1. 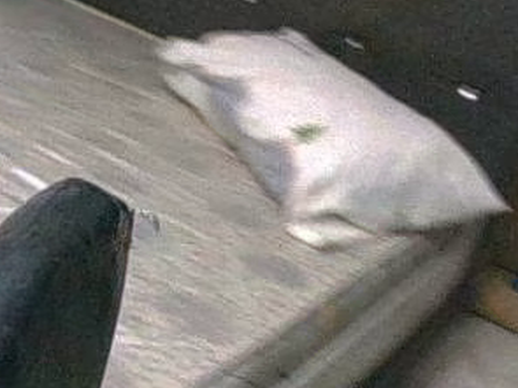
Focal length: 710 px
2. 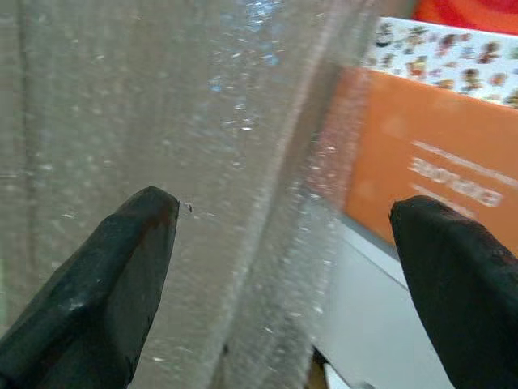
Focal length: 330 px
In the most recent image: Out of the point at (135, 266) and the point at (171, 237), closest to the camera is the point at (135, 266).
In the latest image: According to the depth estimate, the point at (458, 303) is 0.07 m from the camera.
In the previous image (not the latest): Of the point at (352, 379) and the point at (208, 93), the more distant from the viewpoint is the point at (208, 93).
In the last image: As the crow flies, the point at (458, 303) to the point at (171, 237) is 0.07 m.
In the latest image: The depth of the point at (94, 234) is 0.07 m.
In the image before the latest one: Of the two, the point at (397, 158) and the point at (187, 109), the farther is the point at (187, 109).
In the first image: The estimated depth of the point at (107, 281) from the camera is 0.09 m.
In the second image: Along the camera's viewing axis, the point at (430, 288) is 0.08 m out.
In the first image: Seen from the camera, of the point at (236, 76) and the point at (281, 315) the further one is the point at (236, 76).
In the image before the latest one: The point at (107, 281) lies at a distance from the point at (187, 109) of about 1.19 m.
